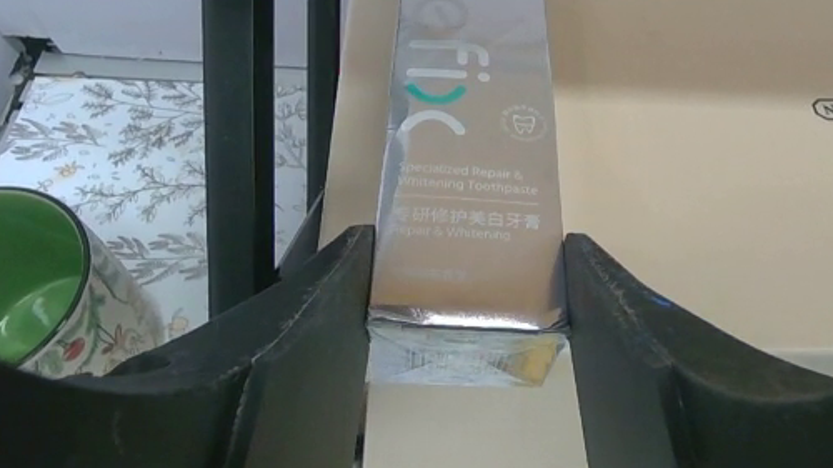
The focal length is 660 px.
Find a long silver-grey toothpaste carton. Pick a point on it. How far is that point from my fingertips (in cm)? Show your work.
Where the fingertips would meet: at (469, 246), depth ≈ 14.9 cm
Long silver-grey toothpaste carton: at (467, 298), depth ≈ 13.5 cm
Forward = object depth − fingertip depth = 13.5 − 14.9 = -1.4 cm
Right of the fingertips ≈ 0.0 cm
Down from the fingertips ≈ 0.9 cm
Total distance = √(forward² + right² + down²) = √((-1.4)² + 0.0² + 0.9²) = 1.7 cm
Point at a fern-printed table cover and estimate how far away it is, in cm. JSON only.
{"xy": [112, 145], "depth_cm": 46.5}
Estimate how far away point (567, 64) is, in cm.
23.3
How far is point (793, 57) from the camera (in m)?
0.244
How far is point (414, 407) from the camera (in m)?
0.357
